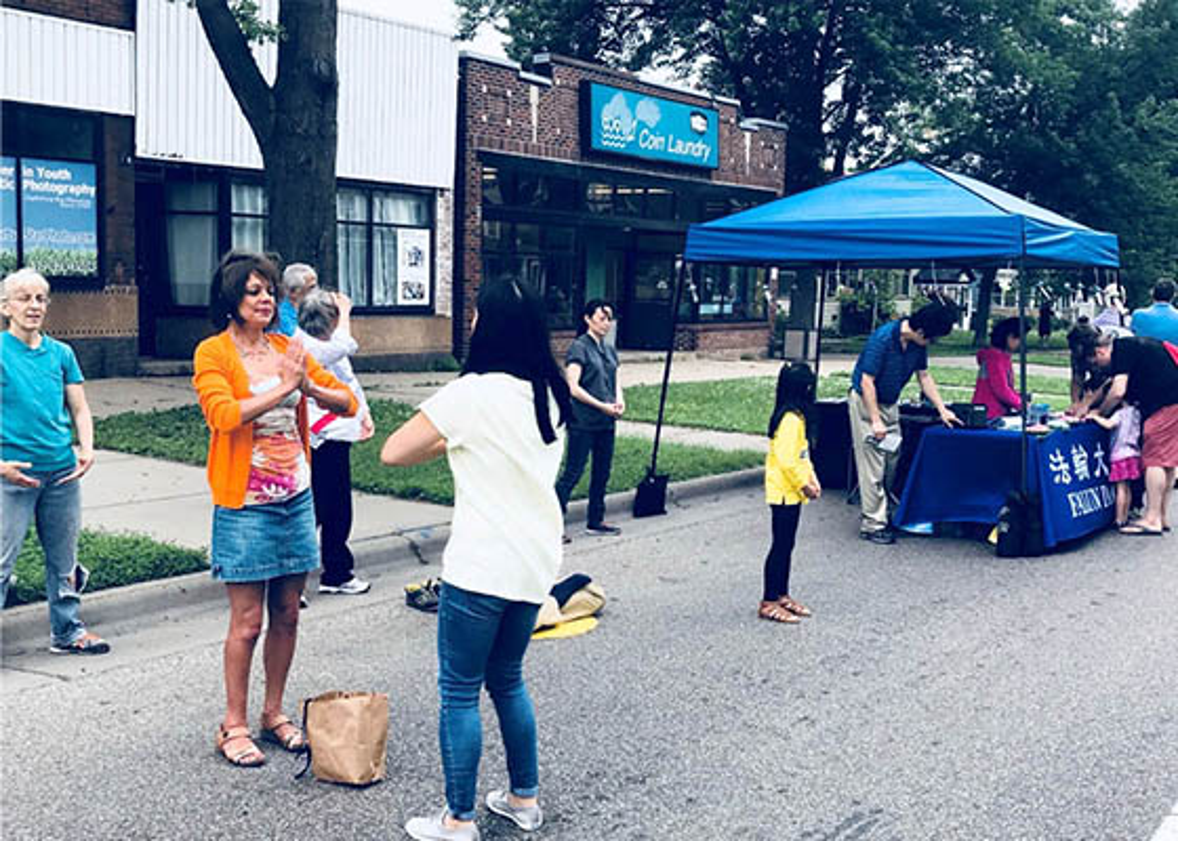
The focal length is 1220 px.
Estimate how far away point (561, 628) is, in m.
6.684
